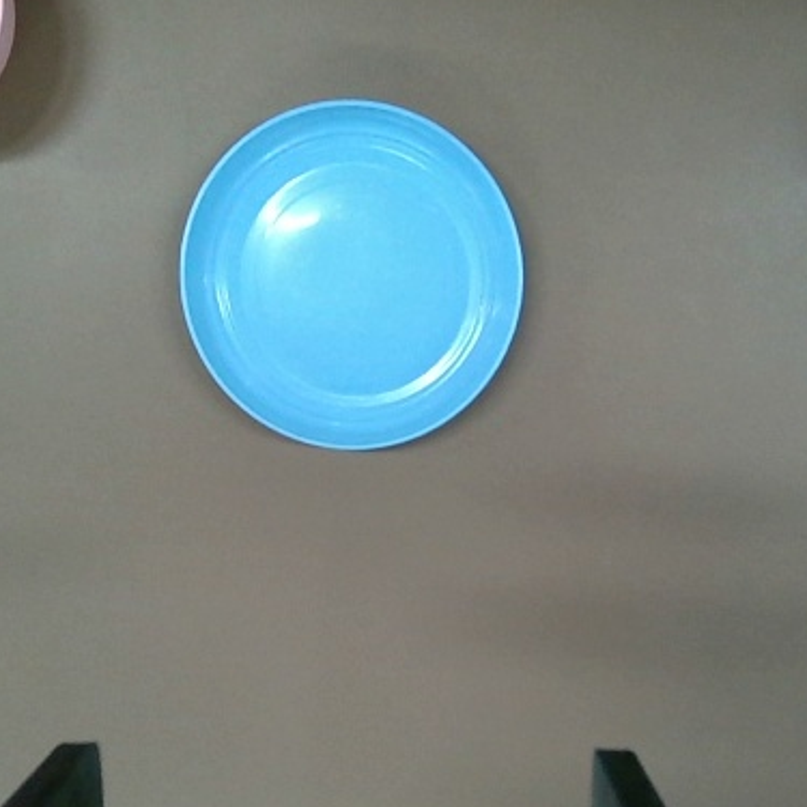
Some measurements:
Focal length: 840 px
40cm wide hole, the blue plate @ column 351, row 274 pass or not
yes

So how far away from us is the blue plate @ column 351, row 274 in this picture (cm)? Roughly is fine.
roughly 50cm

